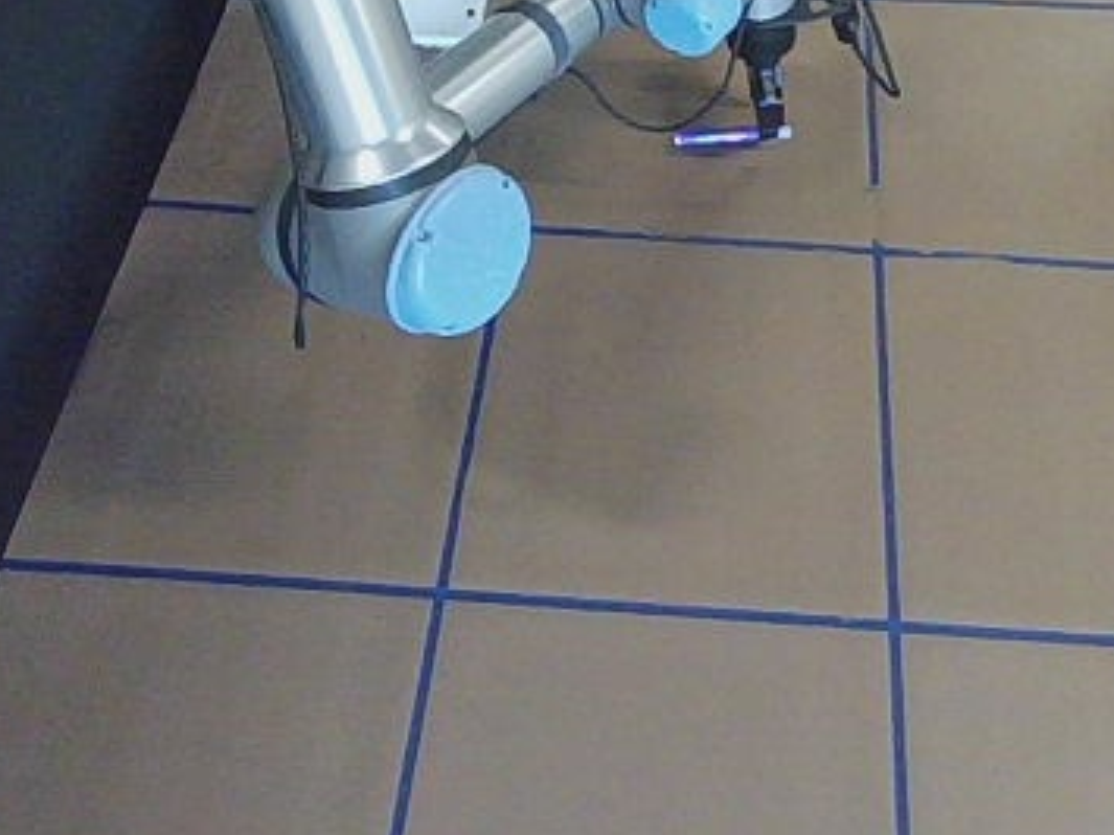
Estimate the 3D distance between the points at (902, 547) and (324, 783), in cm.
52.8
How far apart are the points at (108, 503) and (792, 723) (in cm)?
64.8
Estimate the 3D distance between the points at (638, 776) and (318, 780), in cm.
25.8
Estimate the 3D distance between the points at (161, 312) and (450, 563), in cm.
41.9
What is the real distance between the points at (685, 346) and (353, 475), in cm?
34.4
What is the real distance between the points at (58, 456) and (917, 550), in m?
0.809
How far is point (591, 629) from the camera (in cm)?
100.4
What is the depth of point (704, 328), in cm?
118.3
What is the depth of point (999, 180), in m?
1.297
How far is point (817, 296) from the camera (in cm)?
120.3
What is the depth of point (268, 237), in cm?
82.4
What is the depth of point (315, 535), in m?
1.054
